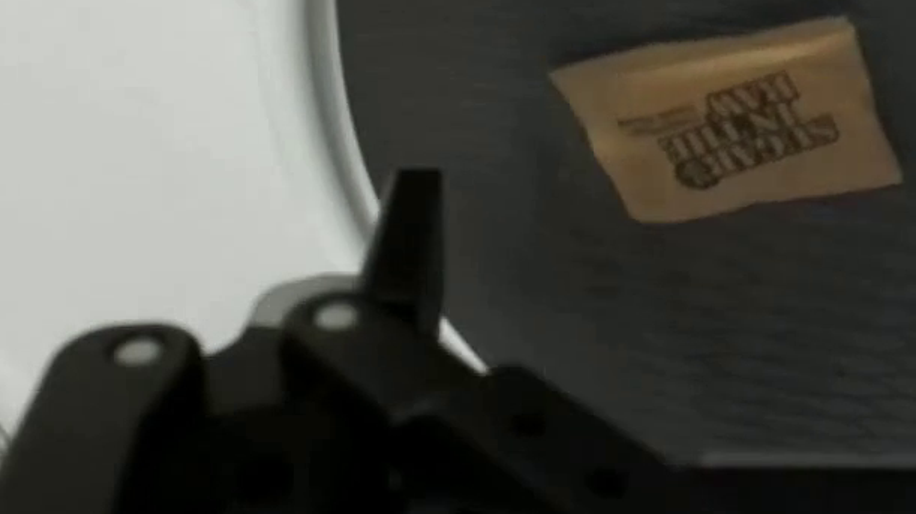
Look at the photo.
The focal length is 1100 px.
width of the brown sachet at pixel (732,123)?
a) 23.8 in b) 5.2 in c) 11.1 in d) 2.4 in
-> d
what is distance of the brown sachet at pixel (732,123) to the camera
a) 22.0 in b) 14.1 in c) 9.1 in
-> c
